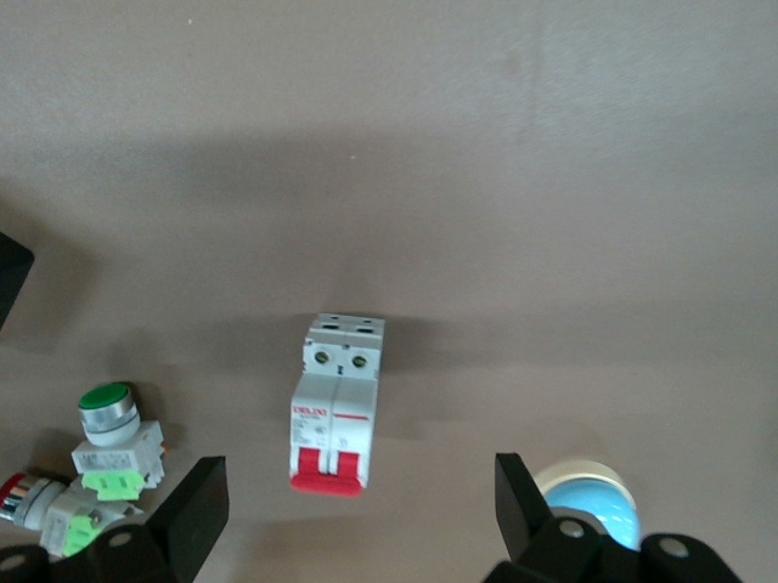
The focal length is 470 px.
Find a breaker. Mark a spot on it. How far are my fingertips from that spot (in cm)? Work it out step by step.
Where the fingertips would meet: pixel (360, 464), depth ≈ 16.4 cm
Breaker: pixel (336, 395), depth ≈ 21.3 cm
Ahead = object depth - fingertip depth = 21.3 - 16.4 = 4.9 cm
Right of the fingertips ≈ -1.4 cm
Down from the fingertips ≈ -1.3 cm
Total distance = √(ahead² + right² + down²) = √(4.9² + (-1.4)² + (-1.3)²) = 5.3 cm
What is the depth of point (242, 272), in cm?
25.4
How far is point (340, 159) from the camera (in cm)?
23.2
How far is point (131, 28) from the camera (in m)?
0.216
